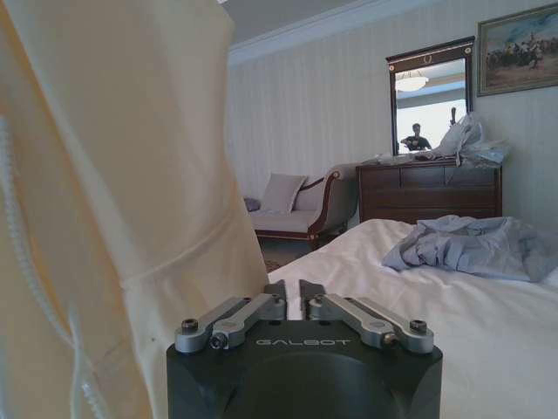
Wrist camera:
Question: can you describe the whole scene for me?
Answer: a black gripper points out over a bed with white bedding and a crumpled grey-blue cloth on it, with pale yellow fabric hanging close on the left. further back there's a chaise-style sofa with a cushion and a dark wooden dresser with plastic bags on top. a mirror above the dresser shows a person's reflection.

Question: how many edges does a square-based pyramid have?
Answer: eight edges

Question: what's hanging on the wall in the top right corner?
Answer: a framed painting

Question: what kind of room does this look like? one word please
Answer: bedroom

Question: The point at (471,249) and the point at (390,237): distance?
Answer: 0.44 metres

